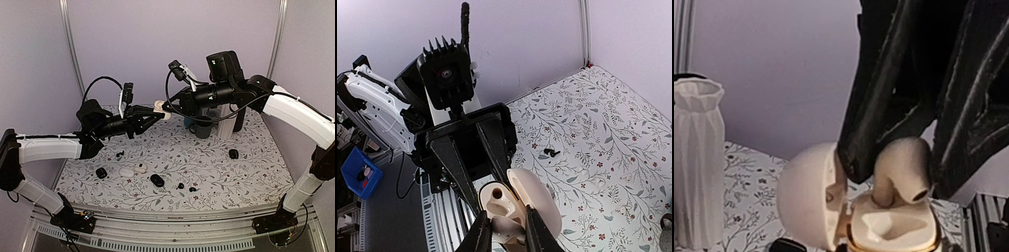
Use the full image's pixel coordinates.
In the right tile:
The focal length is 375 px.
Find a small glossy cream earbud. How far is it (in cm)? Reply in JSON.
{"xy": [904, 169], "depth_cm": 9.2}
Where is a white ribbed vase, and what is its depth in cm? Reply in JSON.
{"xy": [694, 142], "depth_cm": 40.9}
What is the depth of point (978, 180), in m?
0.80
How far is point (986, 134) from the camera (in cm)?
11.7
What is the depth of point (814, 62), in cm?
77.1
